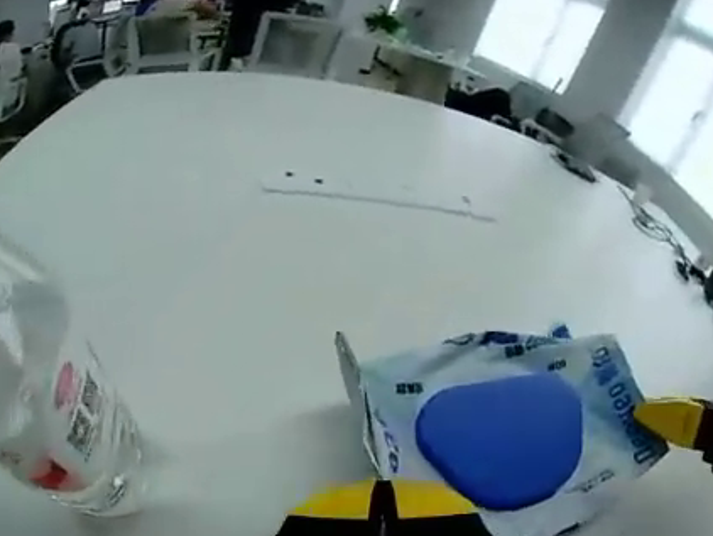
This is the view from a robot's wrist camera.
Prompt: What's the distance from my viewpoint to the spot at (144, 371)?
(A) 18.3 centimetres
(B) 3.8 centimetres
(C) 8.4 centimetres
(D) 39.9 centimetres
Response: A

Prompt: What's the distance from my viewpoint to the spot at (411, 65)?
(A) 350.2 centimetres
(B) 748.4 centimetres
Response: A

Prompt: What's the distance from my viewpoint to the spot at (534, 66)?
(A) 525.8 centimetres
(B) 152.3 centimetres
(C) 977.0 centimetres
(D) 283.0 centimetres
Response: D

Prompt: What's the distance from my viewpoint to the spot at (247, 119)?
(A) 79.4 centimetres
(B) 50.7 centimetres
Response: B

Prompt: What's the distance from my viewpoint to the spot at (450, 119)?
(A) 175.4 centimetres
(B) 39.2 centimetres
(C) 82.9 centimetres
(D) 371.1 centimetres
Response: C

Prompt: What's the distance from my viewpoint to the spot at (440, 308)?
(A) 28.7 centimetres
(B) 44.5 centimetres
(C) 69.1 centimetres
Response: A

